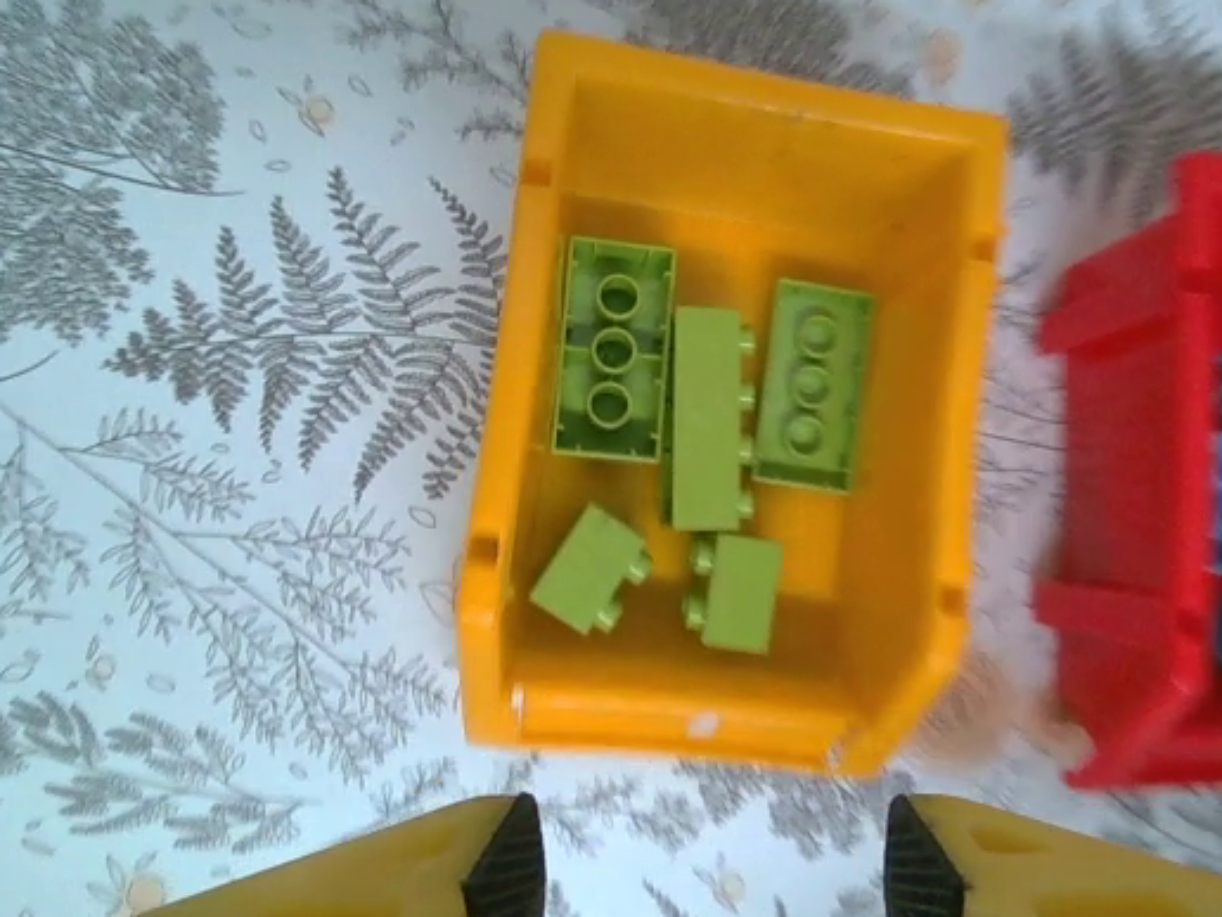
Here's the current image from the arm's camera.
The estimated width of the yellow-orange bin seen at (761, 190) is 12 cm.
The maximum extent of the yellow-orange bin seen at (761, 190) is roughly 18 cm.
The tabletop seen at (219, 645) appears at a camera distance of 27 cm.
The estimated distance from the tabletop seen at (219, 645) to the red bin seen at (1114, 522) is 27 cm.
